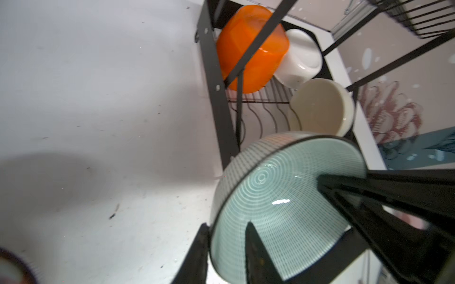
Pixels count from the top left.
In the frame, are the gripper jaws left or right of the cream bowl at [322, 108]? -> Left.
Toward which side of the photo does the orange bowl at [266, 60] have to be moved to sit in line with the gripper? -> Left.
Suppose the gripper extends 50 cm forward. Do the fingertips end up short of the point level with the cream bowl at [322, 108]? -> No.
